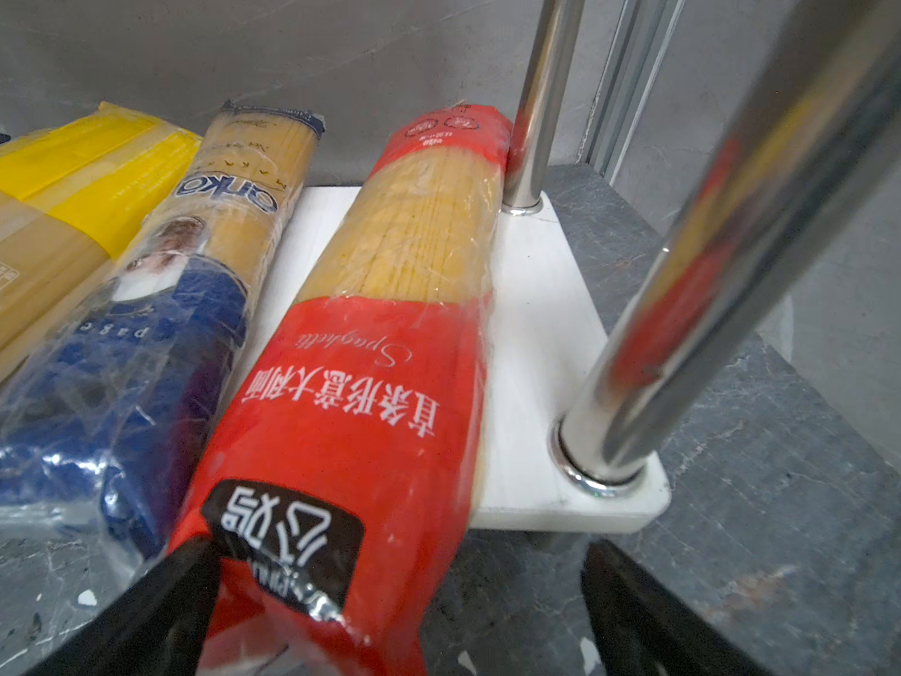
1. What's the left-right and up-down distance between where the gripper is pointing and the red pack at [385, 361] in mm?
left by 3 millimeters; up by 36 millimeters
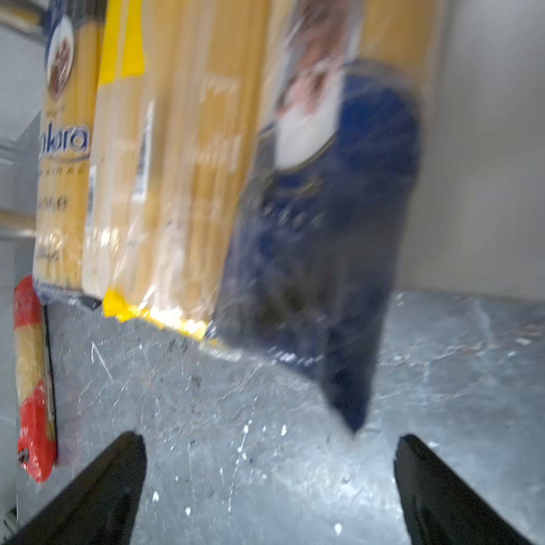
2. What's the left-right and up-down distance between where the gripper is pointing and the navy-ended bag at [323, 264] in mm?
right by 17 millimeters; up by 49 millimeters
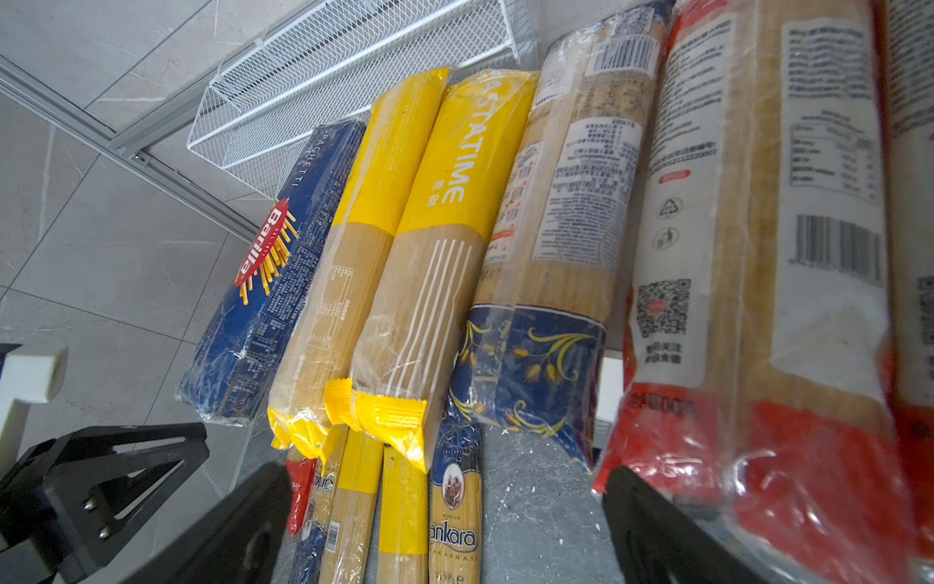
3. What's the left-right and up-down distance between where the gripper is pointing and the red-ended bag at [759, 303] in mm?
right by 111 millimeters; up by 32 millimeters
